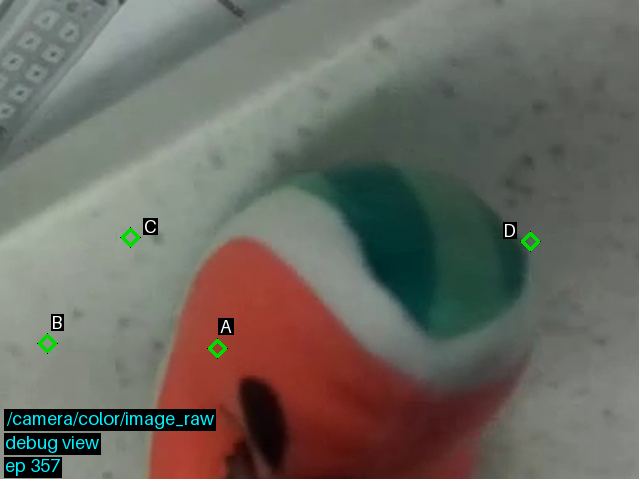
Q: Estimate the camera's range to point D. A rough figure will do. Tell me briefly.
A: That's 8 inches.
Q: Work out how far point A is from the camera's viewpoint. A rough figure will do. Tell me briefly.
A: About 6 inches from the camera.
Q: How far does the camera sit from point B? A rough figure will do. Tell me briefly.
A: It's about 8 inches away.
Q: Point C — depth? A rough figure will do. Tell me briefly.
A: 7 inches.
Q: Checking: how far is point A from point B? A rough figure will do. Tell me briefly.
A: The distance is about 2 inches.
